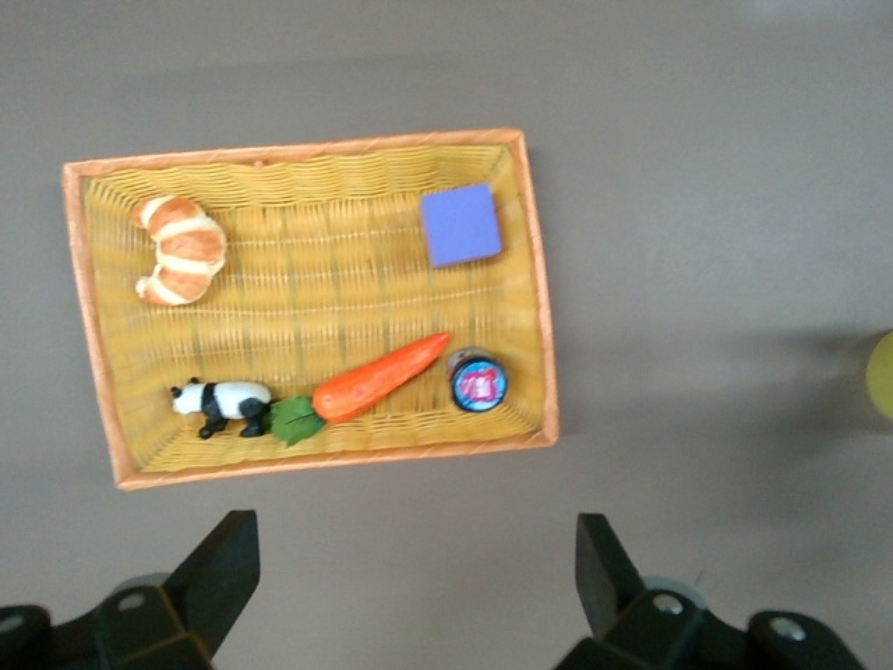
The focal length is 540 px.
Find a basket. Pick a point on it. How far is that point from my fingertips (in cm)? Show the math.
Where the fingertips would meet: pixel (417, 545), depth ≈ 16.4 cm
Basket: pixel (327, 285), depth ≈ 52.2 cm
Forward = object depth - fingertip depth = 52.2 - 16.4 = 35.8 cm
Right of the fingertips ≈ -10.9 cm
Down from the fingertips ≈ -11.6 cm
Distance = sqrt(forward^2 + right^2 + down^2) = sqrt(35.8^2 + (-10.9)^2 + (-11.6)^2) = 39.2 cm
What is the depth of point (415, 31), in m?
0.519
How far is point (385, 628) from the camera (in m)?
0.552
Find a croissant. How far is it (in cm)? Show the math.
Position in the image: (190, 240)
Edge pixels: (177, 195), (183, 304)
Apparent span = sqrt((183 - 177)^2 + (304 - 195)^2) = 109 px
Physical span ≈ 9.5 cm
Distance from the camera = focal length * physical span / apparent span = 540 * 9.5 / 109 = 47.1 cm
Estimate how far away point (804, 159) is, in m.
0.550
